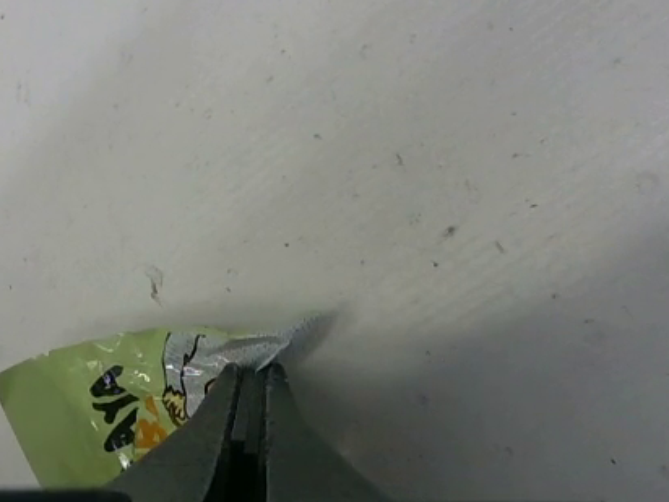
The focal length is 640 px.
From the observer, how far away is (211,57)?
169mm

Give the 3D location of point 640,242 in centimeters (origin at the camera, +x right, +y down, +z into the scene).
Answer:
(5.6, -0.1, 12.0)

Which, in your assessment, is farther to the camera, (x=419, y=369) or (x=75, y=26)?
(x=75, y=26)

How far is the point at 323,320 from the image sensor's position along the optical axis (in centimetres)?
15.1

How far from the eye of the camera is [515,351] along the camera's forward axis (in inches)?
5.13

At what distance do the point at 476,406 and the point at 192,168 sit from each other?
96 millimetres

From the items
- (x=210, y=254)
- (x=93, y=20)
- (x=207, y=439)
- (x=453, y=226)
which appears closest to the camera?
(x=207, y=439)

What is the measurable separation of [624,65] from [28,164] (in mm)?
176

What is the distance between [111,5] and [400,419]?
5.69 inches

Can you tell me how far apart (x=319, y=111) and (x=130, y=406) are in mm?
95

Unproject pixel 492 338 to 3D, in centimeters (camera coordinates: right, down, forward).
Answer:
(3.3, 1.8, 13.3)

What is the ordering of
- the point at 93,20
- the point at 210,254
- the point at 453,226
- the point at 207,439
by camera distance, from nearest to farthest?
1. the point at 207,439
2. the point at 453,226
3. the point at 210,254
4. the point at 93,20

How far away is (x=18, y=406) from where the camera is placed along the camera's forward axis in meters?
0.19

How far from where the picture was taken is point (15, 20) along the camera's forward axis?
8.27 inches

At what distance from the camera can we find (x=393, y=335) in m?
0.14

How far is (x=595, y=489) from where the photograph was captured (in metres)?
0.12

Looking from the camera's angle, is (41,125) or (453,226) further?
(41,125)

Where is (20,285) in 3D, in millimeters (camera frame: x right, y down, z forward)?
(-107, 11, 208)

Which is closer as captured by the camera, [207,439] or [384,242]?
[207,439]

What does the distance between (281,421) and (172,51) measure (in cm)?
11.4

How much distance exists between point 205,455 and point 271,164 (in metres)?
0.08

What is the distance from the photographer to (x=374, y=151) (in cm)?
14.6

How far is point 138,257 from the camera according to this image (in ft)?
0.59
